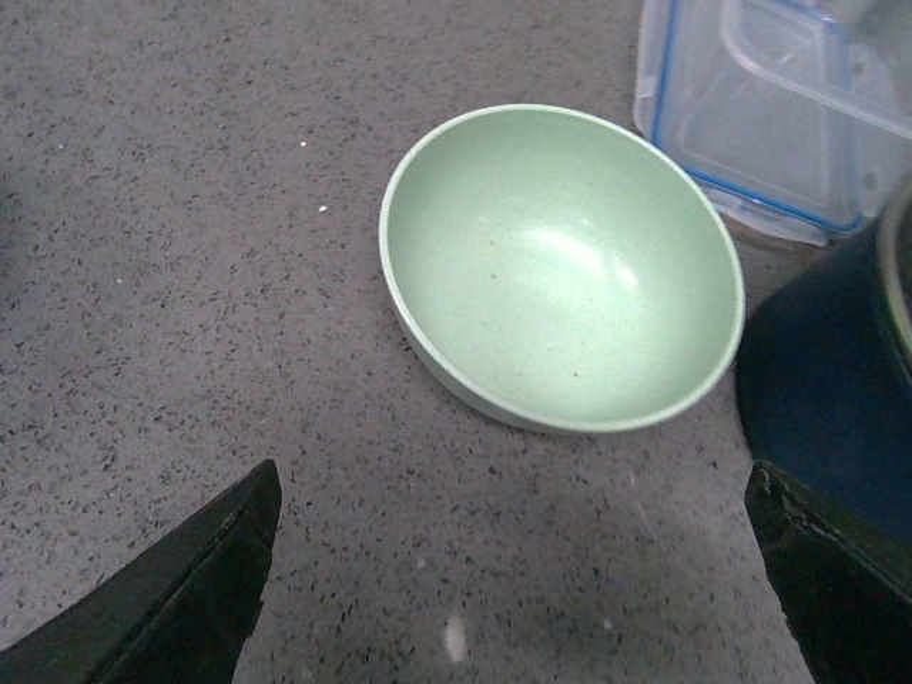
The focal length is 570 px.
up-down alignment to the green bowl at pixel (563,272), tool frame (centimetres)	3.0 down
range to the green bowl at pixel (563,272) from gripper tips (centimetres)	17.5
